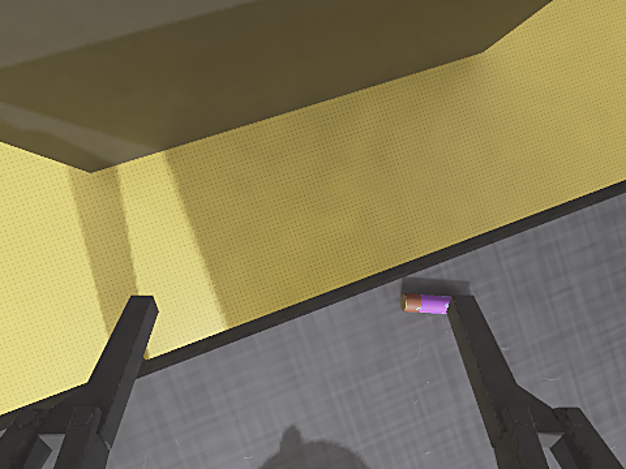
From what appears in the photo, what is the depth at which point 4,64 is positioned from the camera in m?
0.467

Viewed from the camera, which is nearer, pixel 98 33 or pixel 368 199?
pixel 98 33

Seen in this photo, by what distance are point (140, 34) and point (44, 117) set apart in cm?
26.4

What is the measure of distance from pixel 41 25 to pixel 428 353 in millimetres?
496

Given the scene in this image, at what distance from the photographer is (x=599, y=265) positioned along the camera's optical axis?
265 mm

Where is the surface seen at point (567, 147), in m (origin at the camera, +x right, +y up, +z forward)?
(0.812, 0.276, 1.292)

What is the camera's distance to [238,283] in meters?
1.132

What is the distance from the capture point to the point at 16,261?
1039 millimetres

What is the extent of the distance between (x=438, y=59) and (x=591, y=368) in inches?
41.75

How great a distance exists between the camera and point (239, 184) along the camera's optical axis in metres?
1.128

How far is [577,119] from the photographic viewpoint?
1.296 metres

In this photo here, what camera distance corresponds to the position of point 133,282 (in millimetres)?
1087

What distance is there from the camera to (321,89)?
102.8 centimetres

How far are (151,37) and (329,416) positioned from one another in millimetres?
508

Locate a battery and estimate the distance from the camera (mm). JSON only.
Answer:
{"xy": [424, 302], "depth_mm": 235}

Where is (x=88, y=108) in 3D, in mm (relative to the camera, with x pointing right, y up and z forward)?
(-375, 209, 665)
